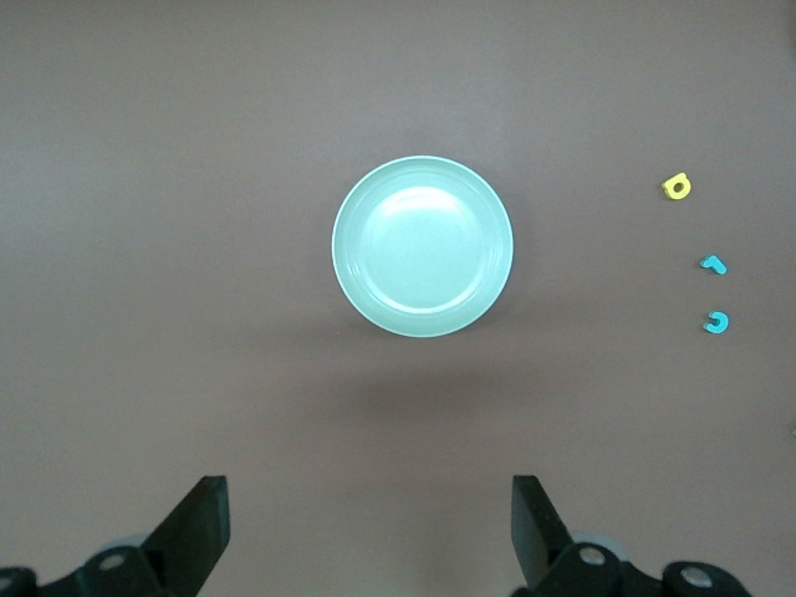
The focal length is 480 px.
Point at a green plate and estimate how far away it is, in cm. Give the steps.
Pixel: (421, 236)
Endpoints: (422, 156), (422, 336)
Size in the image = 336 - 156 = 180 px
Real size ≈ 19.7 cm
Depth = focal length × real size / size in the image = 480 × 19.7 / 180 = 52.5 cm
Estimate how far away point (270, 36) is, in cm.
52.1
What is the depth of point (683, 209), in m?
0.531
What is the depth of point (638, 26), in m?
0.502
